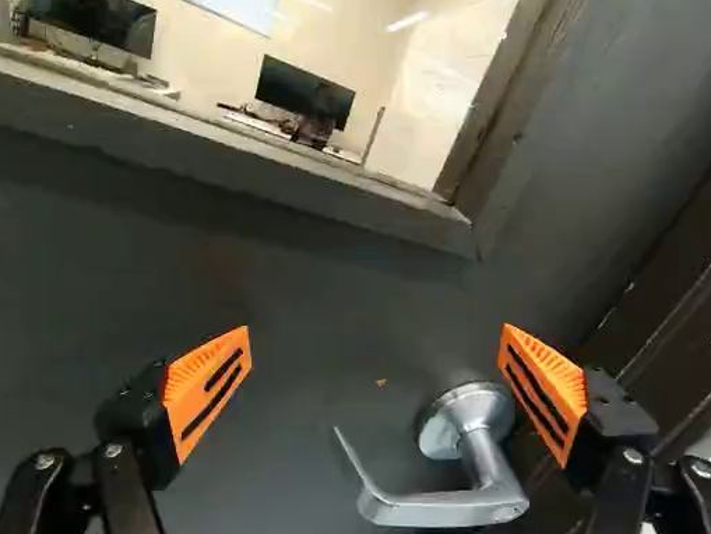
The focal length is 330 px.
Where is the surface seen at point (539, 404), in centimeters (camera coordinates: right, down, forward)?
(7.9, 5.9, 14.0)

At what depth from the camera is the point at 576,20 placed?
0.145 metres

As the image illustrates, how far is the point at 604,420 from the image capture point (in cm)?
10.8

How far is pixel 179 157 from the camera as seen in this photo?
141 mm

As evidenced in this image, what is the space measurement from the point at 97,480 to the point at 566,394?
0.156m

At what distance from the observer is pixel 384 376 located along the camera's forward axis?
9.44 inches

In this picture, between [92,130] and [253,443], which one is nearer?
[92,130]

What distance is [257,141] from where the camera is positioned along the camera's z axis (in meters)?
0.155

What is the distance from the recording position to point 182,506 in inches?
10.13

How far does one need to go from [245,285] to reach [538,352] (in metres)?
0.149

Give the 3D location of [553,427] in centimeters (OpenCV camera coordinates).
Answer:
(7.9, 6.3, 13.0)

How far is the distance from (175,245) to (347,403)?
15.8 cm

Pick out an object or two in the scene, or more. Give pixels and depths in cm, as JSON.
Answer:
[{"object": "round plate", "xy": [442, 425], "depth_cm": 26.6}, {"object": "silvery lever handle", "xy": [446, 512], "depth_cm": 20.8}]

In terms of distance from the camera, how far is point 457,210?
191mm

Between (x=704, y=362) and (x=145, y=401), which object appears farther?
(x=704, y=362)

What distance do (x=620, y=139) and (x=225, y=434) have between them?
310 mm

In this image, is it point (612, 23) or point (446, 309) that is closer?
point (612, 23)

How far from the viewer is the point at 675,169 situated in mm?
202
